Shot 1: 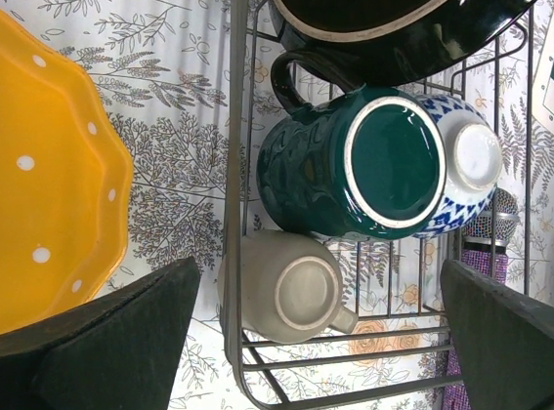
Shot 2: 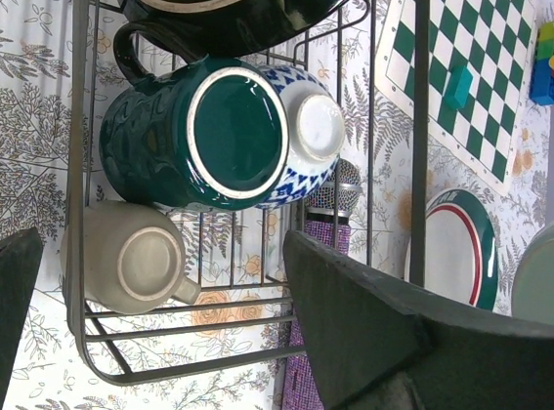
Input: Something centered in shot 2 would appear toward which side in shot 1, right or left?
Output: Right.
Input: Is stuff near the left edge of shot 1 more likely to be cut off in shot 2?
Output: Yes.
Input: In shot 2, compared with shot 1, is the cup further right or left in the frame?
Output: Left.
